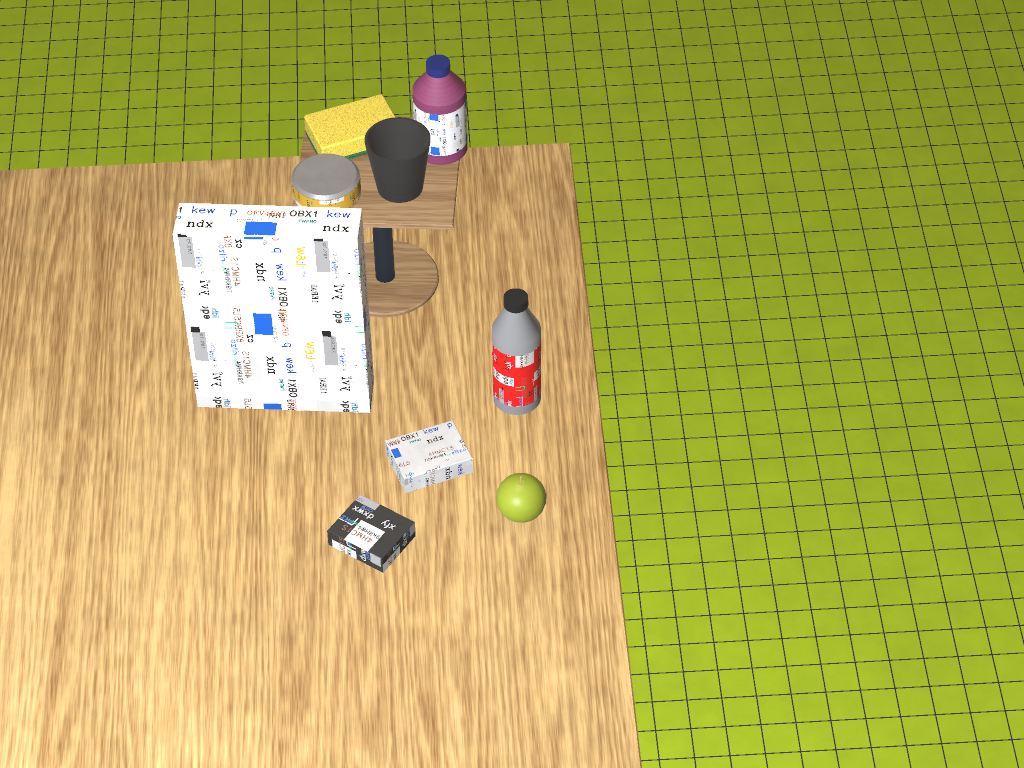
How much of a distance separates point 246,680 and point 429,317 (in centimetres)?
61.4

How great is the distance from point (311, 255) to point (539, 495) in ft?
1.29

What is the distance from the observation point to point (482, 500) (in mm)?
3170

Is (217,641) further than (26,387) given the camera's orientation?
No

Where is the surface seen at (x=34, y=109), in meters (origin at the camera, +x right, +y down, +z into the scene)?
(-0.846, -0.487, 4.620)

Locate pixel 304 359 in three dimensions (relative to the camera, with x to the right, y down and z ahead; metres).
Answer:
(-0.255, -0.030, 3.205)

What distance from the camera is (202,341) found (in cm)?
319.2

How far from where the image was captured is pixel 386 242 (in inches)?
132.50

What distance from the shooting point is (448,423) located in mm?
3221

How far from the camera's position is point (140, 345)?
3355mm

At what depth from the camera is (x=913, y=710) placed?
3713mm

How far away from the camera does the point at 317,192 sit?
320.6cm

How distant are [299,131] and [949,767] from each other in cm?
167.0

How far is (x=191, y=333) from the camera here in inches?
125.29

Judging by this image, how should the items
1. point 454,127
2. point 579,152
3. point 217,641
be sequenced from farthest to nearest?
1. point 579,152
2. point 454,127
3. point 217,641

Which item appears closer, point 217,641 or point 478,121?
point 217,641

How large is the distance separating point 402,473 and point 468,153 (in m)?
0.61
